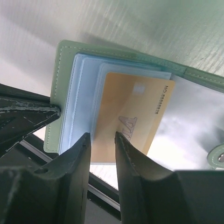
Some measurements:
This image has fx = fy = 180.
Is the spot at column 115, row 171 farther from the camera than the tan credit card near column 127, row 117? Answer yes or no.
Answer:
yes
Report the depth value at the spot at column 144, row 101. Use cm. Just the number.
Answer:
14.4
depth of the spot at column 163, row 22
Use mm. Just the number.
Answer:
141
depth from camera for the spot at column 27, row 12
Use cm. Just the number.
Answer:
16.1
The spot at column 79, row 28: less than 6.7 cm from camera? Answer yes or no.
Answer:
no
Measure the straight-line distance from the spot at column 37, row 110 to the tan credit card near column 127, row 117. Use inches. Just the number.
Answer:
2.7
